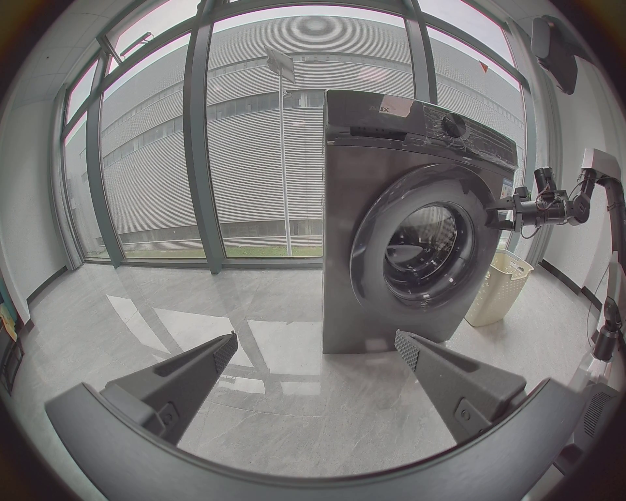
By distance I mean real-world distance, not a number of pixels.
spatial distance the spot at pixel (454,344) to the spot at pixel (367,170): 849 millimetres.
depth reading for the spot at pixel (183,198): 1063 millimetres.
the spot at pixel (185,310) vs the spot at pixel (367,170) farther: The spot at pixel (185,310).
